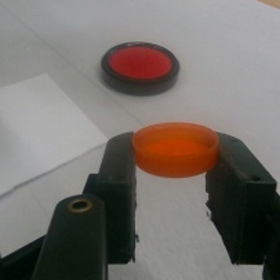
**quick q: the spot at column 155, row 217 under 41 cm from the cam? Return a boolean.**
true

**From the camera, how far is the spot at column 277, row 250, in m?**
I'd estimate 0.07 m.

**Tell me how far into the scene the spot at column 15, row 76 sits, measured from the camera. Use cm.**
Depth: 26 cm.

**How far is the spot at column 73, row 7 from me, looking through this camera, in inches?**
About 14 in.

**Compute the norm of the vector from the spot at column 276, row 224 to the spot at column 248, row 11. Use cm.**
My estimate is 39 cm.

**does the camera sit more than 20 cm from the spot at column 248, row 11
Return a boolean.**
true

